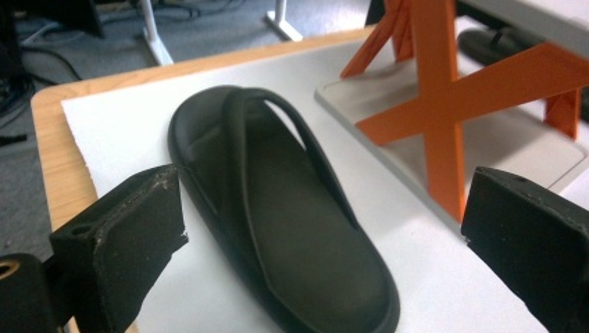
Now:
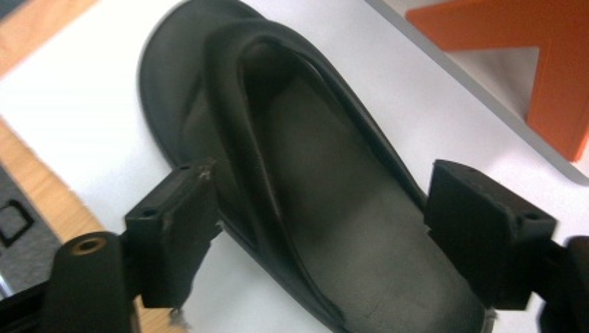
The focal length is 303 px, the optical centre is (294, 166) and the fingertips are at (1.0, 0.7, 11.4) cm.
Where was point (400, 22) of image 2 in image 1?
[352, 129]
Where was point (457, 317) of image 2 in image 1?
[371, 306]
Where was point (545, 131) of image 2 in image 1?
[440, 199]
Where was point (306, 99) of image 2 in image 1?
[283, 147]
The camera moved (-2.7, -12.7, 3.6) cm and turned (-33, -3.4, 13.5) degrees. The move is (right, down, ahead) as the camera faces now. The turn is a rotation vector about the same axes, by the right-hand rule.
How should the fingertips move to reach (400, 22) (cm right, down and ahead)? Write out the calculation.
Same point in image 1: (352, 129)
Lens distortion: small
Corrected for the turn = (352, 129) rotated by (33, 3.4, -13.5) degrees = (353, -111)
Disparity in y = -111 - 22 = -133 px
Pixels from centre = -111 - 166 = -277 px
Depth = (focal length * move down - pixels from centre * move ahead) / disparity = (303 * (-12.7) - (-277) * 3.6) / (-133) = (-3848.1 - (-997.2)) / (-133) = -2850.9 / (-133) = 21.4 cm
Right of the camera ≈ 7.6 cm
Down from the camera ≈ -10.3 cm
From the fingertips = (right, down, depth) - fingertips = (7.6, -10.3, 21.4) - (1.0, 0.7, 11.4) = (6.6, -11.0, 10.0) cm
Between the fingers? no
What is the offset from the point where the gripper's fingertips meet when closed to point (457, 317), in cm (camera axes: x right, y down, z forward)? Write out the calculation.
Same point in image 1: (371, 306)
Lens distortion: small
Corrected for the turn = (371, 306) rotated by (33, 3.4, -13.5) degrees = (394, 102)
Disparity in y = 102 - 317 = -215 px
Pixels from centre = 102 - 166 = -64 px
Depth = (focal length * move down - pixels from centre * move ahead) / disparity = (303 * (-12.7) - (-64) * 3.6) / (-215) = (-3848.1 - (-230.4)) / (-215) = -3617.7 / (-215) = 16.8 cm
Right of the camera ≈ 9.2 cm
Down from the camera ≈ 8.5 cm
From the fingertips = (right, down, depth) - fingertips = (9.2, 8.5, 16.8) - (1.0, 0.7, 11.4) = (8.2, 7.8, 5.4) cm
Between the fingers? no
